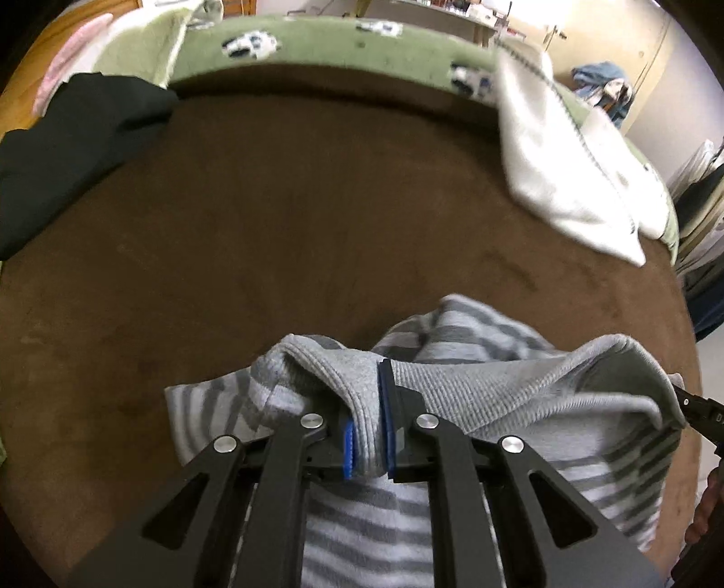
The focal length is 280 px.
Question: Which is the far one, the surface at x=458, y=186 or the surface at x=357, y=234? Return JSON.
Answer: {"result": "surface at x=458, y=186"}

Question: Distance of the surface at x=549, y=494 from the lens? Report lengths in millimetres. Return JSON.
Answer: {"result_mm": 47}

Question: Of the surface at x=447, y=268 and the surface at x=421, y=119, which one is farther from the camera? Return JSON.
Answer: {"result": "surface at x=421, y=119"}

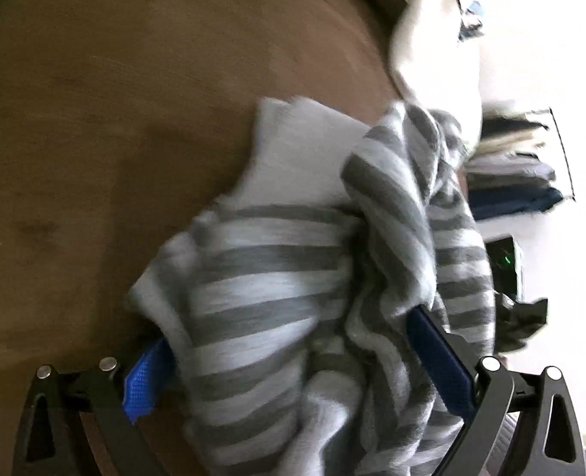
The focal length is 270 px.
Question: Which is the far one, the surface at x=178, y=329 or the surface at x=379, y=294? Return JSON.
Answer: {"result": "surface at x=379, y=294"}

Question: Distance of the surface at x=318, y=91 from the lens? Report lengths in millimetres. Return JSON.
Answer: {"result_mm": 167}

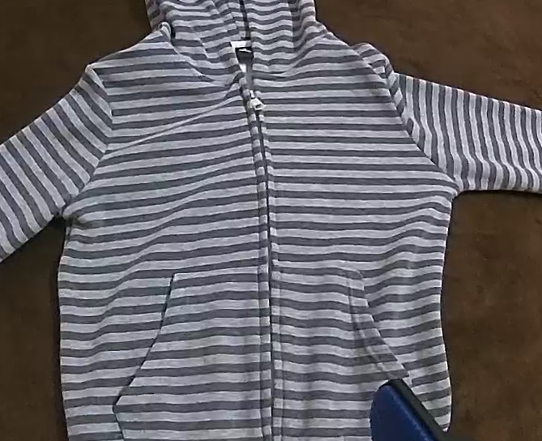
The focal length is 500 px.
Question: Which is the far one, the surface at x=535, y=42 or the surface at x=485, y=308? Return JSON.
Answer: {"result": "surface at x=535, y=42"}

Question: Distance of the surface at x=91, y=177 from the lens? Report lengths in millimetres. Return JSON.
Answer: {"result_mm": 507}

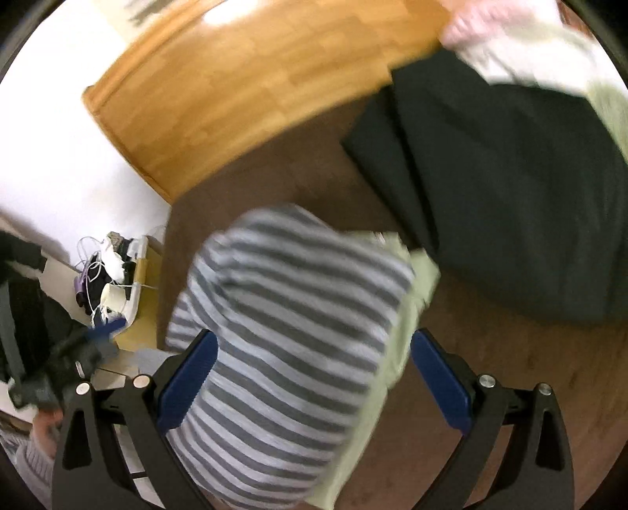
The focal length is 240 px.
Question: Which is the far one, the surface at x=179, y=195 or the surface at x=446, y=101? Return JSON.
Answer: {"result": "surface at x=179, y=195"}

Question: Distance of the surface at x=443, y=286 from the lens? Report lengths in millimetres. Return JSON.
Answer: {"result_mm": 266}

